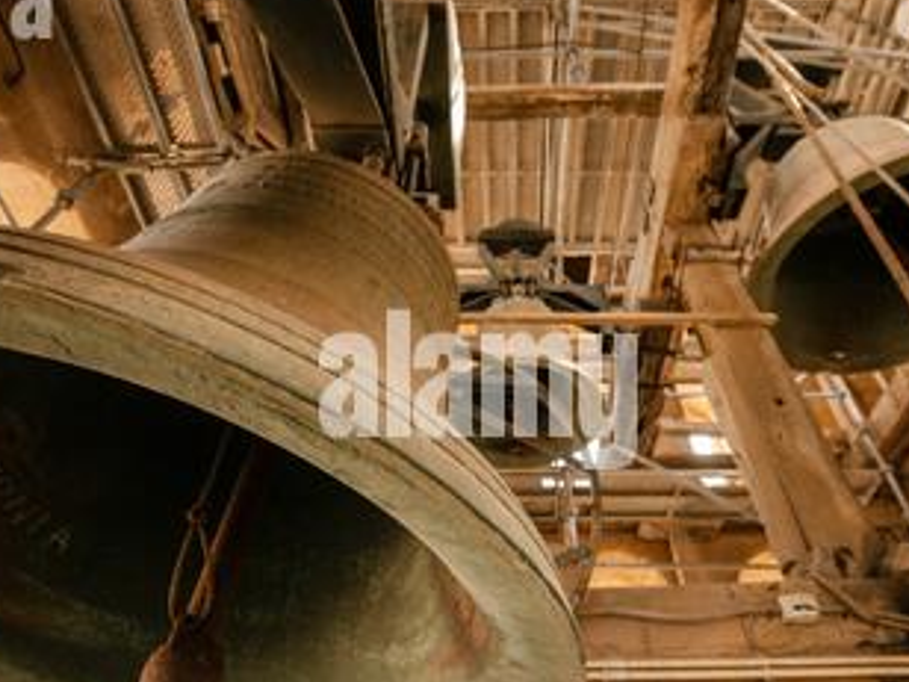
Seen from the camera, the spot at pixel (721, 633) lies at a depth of 2.39 m.
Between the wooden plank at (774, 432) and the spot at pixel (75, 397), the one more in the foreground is the spot at pixel (75, 397).
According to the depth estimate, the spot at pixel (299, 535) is 2.12 m from the camera.
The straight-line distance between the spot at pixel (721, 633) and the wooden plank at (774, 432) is 0.91 m.
